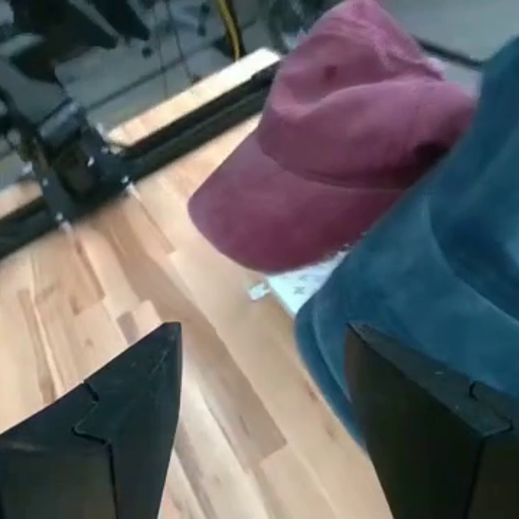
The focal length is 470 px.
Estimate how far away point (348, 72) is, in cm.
32.8
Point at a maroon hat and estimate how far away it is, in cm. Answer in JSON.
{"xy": [365, 117], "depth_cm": 28.2}
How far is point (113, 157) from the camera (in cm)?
69.3
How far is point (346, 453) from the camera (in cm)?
37.2
